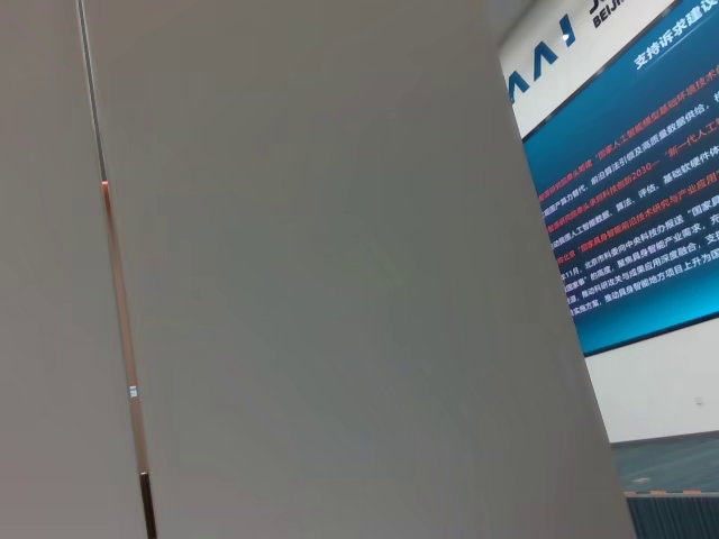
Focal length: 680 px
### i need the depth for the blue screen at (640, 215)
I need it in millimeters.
Around 5152 millimeters

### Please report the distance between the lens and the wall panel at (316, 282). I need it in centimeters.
Around 55.0 centimeters

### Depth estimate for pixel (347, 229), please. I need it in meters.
Around 0.578 meters

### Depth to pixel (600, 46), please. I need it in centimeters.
Around 522.7 centimeters

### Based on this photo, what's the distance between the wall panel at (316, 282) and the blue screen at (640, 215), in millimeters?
Around 5075 millimeters

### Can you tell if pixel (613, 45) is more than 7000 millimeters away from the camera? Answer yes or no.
No

